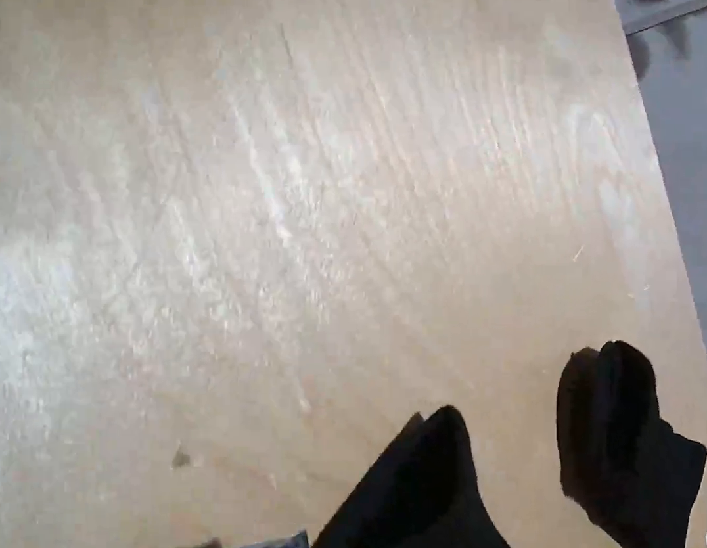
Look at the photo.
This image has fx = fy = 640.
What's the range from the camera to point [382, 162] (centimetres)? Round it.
21 cm.

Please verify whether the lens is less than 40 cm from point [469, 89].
Yes.

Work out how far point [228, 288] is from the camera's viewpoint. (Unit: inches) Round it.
6 in.

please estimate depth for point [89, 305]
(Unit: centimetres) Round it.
14 cm.

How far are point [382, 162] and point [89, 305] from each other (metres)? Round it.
0.11 m.

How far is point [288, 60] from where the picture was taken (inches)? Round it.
8 in.

